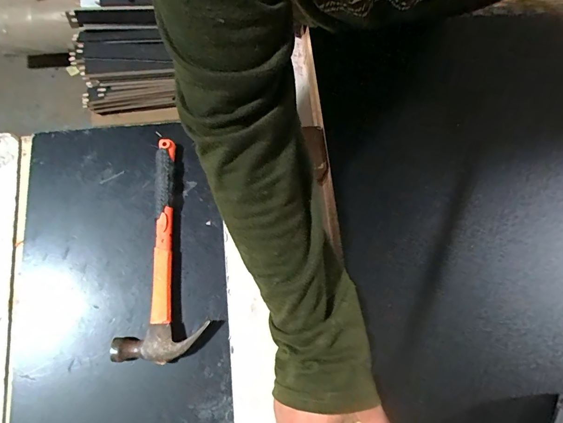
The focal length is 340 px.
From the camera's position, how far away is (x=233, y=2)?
0.654 ft

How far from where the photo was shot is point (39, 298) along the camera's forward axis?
1.153 feet

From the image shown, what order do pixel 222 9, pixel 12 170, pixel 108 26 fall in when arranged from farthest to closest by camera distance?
pixel 108 26 → pixel 12 170 → pixel 222 9

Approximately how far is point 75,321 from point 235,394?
191 millimetres

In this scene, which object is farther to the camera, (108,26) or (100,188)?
(108,26)

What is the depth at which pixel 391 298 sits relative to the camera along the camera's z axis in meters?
0.367

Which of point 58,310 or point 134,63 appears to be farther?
point 134,63

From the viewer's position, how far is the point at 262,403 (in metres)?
0.343

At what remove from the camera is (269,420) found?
1.112 ft

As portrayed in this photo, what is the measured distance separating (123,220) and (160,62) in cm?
89.6

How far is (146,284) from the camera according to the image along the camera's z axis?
38.4 centimetres

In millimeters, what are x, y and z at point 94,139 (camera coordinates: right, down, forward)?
(-245, -95, 428)

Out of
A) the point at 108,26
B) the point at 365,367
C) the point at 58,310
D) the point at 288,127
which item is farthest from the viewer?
the point at 108,26

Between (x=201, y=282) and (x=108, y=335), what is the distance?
0.116m

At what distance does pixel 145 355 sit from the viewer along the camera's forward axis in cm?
34.1

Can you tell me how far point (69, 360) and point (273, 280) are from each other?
24.8 centimetres

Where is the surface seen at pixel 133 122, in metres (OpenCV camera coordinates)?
(-0.515, -0.312, 1.153)

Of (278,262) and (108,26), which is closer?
(278,262)

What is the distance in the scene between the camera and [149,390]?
353 millimetres

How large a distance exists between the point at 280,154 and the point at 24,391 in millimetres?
358

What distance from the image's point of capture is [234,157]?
25.5cm

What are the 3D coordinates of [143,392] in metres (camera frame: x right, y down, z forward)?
(-0.147, 0.192, 0.352)
